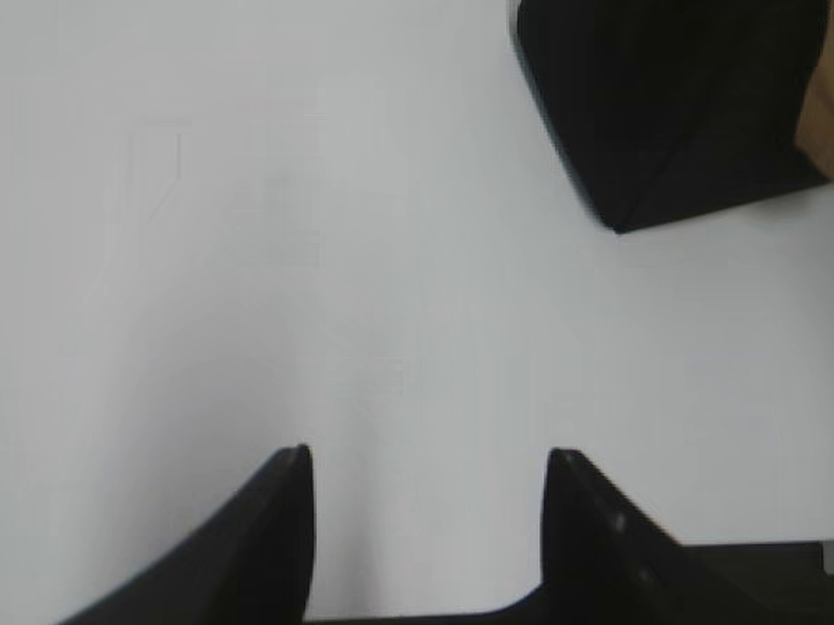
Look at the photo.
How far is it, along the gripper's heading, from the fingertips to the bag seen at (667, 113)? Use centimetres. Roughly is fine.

20

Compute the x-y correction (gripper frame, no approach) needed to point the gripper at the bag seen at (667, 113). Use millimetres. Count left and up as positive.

[-101, 50]

